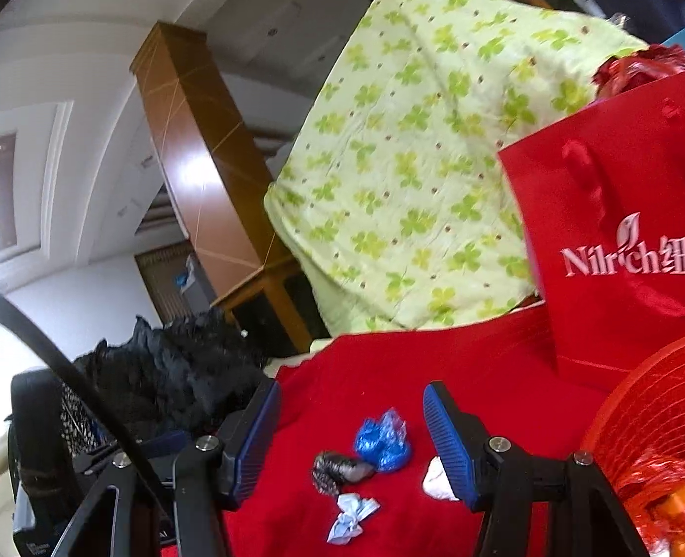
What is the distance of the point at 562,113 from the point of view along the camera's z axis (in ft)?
1.37

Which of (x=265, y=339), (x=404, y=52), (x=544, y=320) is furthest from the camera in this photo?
(x=265, y=339)

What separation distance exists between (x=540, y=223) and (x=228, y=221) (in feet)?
3.90

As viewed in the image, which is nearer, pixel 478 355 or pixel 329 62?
pixel 478 355

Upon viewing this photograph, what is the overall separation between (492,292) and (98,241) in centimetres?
451.5

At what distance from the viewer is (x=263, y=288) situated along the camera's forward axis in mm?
1215

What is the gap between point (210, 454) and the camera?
0.07 metres

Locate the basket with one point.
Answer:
(658,399)

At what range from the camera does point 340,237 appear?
3.887 feet

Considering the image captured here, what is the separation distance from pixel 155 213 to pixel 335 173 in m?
3.64

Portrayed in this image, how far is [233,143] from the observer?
1.33 m

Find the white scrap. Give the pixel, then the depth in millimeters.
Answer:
[434, 478], 279 millimeters

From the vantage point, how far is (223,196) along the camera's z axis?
1205mm

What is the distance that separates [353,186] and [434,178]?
1.047ft

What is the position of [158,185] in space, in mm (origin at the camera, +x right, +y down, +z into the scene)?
(-2277, -1203, 3116)

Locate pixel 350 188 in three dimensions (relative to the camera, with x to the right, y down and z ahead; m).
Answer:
(0.030, -0.355, 1.152)

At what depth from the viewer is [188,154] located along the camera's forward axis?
123.2cm

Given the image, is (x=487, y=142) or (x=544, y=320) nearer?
(x=544, y=320)

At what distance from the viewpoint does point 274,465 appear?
0.53m
